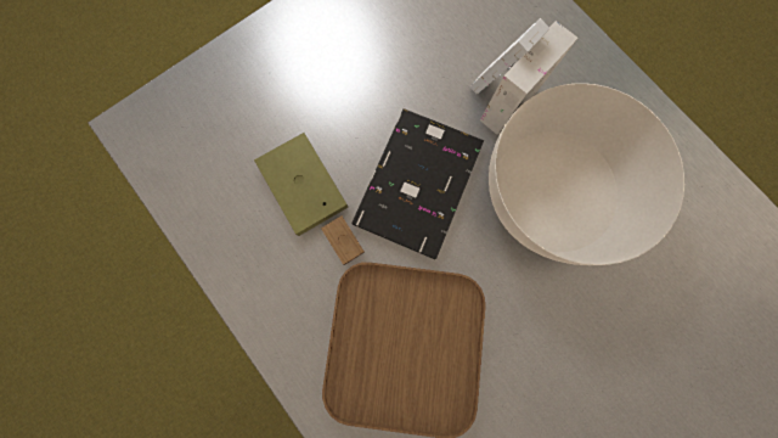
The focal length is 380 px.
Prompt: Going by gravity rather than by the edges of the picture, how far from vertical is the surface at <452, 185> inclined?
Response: 90°

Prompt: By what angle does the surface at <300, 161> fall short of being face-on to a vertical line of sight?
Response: 0°

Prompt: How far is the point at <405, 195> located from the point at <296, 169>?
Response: 0.16 m

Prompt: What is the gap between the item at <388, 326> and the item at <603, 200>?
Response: 0.08 m

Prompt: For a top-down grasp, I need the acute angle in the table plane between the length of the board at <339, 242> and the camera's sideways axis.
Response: 57°

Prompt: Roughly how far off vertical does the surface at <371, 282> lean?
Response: 90°

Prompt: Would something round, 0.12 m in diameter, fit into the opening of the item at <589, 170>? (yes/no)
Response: yes

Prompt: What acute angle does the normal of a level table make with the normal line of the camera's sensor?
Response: 10°

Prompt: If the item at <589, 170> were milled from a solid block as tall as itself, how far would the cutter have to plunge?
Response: 0.10 m

